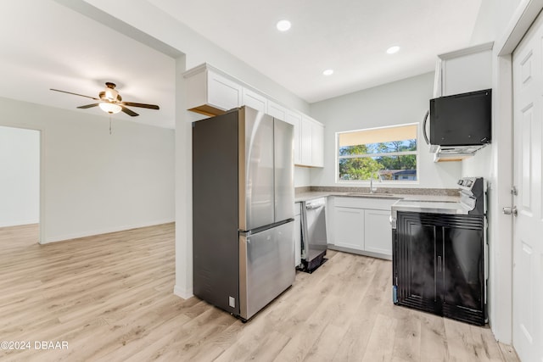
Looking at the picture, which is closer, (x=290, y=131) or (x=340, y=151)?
(x=290, y=131)

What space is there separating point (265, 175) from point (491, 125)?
1.79 metres

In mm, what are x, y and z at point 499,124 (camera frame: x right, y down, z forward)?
(1558, -389, 1540)

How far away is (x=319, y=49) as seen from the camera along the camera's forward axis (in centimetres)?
281

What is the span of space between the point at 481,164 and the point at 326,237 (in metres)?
2.01

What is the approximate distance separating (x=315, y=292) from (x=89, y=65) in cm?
397

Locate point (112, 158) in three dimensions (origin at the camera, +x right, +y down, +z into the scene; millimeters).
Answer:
(-3723, -536, 5270)

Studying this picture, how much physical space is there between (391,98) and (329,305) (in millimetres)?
3366

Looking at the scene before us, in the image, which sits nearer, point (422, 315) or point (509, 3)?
point (509, 3)

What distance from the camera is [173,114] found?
5297mm

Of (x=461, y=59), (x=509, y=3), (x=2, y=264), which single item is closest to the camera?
(x=509, y=3)

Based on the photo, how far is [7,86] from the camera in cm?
347

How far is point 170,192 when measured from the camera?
257 inches

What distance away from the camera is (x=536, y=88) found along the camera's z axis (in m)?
1.23

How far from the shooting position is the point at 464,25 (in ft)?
7.84

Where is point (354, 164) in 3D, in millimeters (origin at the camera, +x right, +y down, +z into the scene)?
(1556, -319, 4234)

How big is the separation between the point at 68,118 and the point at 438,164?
6811 millimetres

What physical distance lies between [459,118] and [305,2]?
65.3 inches

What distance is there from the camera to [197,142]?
2.26 meters

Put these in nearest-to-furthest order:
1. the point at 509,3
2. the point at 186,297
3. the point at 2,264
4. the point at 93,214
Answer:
the point at 509,3, the point at 186,297, the point at 2,264, the point at 93,214

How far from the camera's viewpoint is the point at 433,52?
9.50ft

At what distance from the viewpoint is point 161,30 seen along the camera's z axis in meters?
2.10
